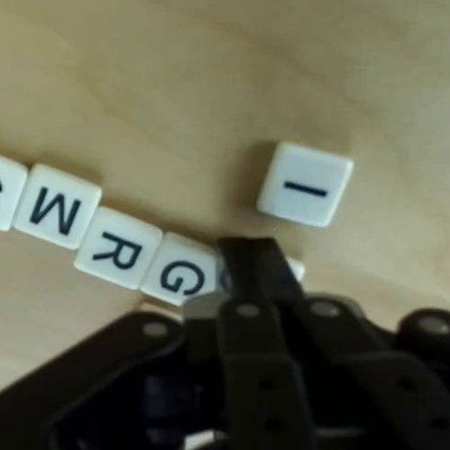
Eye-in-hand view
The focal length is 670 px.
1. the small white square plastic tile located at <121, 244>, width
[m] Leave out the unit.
0.018
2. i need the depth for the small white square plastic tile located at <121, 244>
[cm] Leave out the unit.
17.3
